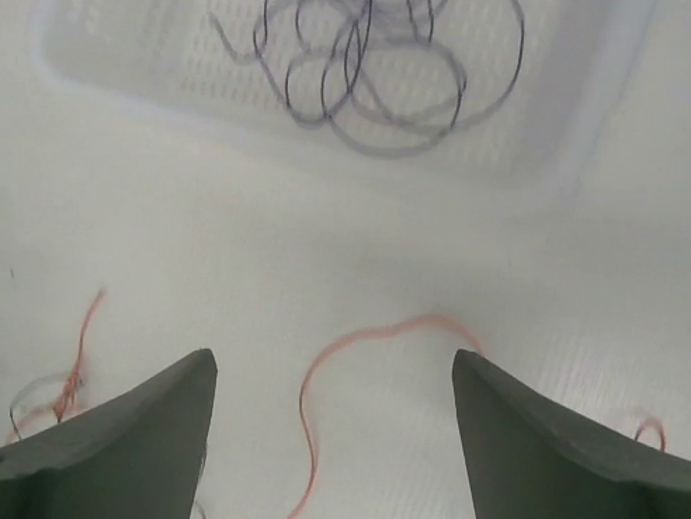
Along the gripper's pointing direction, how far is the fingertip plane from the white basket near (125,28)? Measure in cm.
about 38.6 centimetres
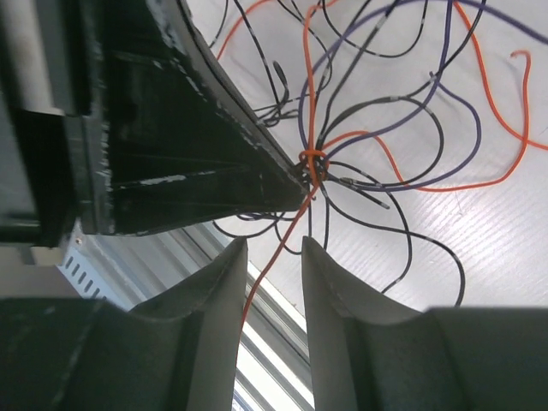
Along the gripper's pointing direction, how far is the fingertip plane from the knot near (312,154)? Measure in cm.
about 2.7 centimetres
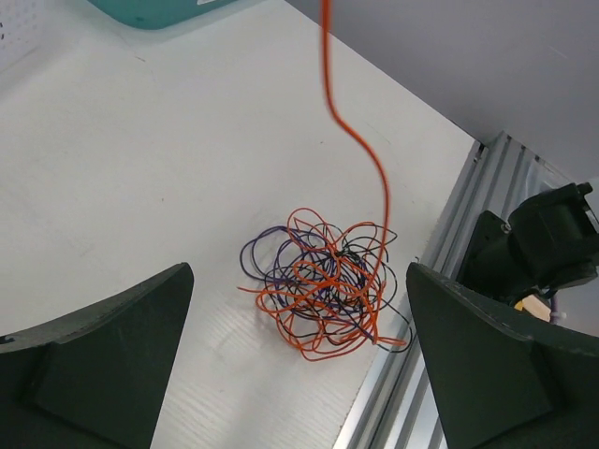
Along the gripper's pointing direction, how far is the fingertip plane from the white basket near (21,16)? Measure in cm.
about 28.8 centimetres
